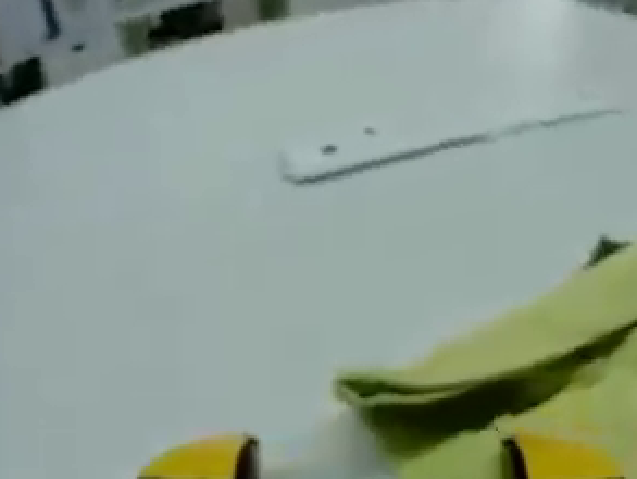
[request] the depth at the point at (283, 360)?
A) 16.3 cm
B) 31.9 cm
C) 122.6 cm
D) 62.6 cm
[reply] A) 16.3 cm
[request] the depth at the point at (116, 88)?
A) 98.6 cm
B) 33.1 cm
C) 170.1 cm
D) 57.1 cm
[reply] D) 57.1 cm
[request] the depth at the point at (627, 390)?
A) 11.8 cm
B) 8.2 cm
[reply] A) 11.8 cm
[request] the depth at the point at (635, 27)?
A) 39.5 cm
B) 26.9 cm
C) 85.2 cm
D) 58.0 cm
[reply] D) 58.0 cm
